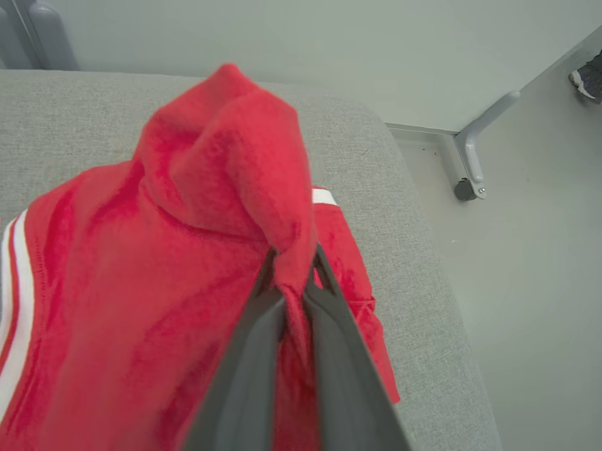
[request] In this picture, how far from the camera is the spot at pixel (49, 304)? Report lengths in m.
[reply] 0.161 m
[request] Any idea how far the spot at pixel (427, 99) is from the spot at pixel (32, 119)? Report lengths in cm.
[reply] 77.9 cm
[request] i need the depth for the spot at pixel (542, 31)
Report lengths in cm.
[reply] 61.8 cm
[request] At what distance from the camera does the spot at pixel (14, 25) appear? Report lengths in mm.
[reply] 418 mm
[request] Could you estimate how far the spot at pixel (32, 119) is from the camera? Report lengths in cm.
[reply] 21.7 cm
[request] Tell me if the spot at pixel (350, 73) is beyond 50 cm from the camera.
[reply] yes
